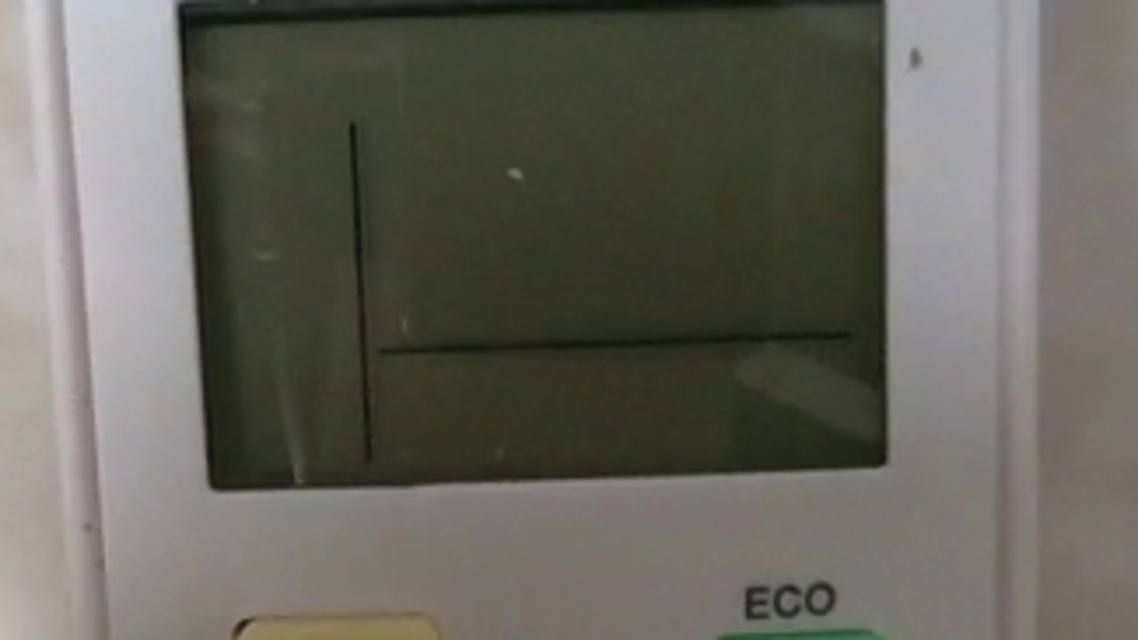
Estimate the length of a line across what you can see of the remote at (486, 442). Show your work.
Actual size ≈ 5.3 cm
Edge pixels: (64, 442), (1031, 442)
Apparent size = 1031 − 64 = 967 px
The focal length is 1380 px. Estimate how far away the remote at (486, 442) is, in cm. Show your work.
Depth = focal length × actual size ÷ apparent size = 1380 × 5.3 ÷ 967 = 7.6 cm
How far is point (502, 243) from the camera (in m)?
0.074
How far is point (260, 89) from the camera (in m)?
0.074
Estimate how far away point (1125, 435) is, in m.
0.094
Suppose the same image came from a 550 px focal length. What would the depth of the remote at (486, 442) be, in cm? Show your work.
Depth = focal length × actual size ÷ apparent size = 550 × 5.3 ÷ 967 = 3.0 cm
